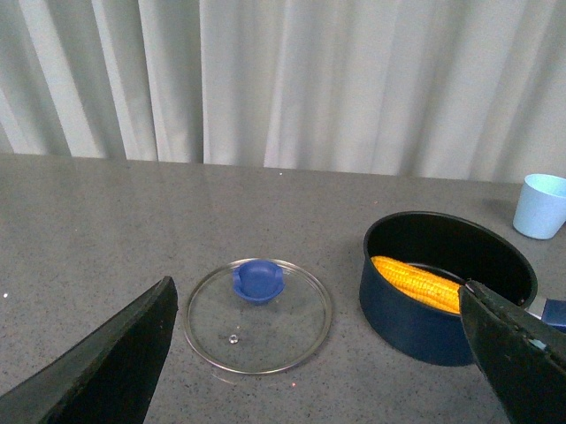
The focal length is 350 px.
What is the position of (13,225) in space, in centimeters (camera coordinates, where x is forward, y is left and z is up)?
(55.8, 42.9, -1.3)

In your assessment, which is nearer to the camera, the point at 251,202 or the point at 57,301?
the point at 57,301

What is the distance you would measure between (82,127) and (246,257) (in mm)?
495

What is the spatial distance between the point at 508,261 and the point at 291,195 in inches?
14.33

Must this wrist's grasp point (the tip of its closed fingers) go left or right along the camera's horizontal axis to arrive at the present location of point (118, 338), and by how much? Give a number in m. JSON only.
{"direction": "left", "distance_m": 0.043}

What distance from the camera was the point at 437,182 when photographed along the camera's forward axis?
0.70m

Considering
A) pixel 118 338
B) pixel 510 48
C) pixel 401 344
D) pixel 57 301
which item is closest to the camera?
pixel 118 338

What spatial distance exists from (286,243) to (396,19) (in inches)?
16.04

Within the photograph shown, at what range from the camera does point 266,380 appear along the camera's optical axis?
0.34 m

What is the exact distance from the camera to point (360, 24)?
0.58 meters

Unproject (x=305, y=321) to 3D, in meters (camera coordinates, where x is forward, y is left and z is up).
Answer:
(0.396, -0.026, -0.117)

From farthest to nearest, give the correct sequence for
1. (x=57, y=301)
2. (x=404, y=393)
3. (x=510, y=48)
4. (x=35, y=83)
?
(x=35, y=83)
(x=510, y=48)
(x=57, y=301)
(x=404, y=393)

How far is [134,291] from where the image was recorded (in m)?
0.43

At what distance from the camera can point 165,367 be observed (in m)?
0.34

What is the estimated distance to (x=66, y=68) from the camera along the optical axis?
0.66 meters

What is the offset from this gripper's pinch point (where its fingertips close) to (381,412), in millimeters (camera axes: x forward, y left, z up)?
(210, -80, -152)

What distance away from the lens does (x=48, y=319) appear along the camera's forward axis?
15.58 inches

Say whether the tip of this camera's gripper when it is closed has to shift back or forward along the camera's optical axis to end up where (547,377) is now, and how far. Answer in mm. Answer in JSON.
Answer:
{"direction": "back", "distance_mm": 31}

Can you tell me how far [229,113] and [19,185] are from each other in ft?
1.41

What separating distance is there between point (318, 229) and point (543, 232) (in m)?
0.34

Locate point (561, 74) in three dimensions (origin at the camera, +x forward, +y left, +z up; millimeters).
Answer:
(604, -482, 247)

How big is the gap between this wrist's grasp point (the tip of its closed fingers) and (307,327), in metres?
0.31

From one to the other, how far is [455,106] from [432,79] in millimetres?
66

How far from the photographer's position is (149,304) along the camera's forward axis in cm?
8.5

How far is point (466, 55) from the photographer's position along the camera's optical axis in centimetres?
59.3

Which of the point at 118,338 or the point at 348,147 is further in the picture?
the point at 348,147

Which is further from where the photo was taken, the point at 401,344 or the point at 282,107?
the point at 282,107
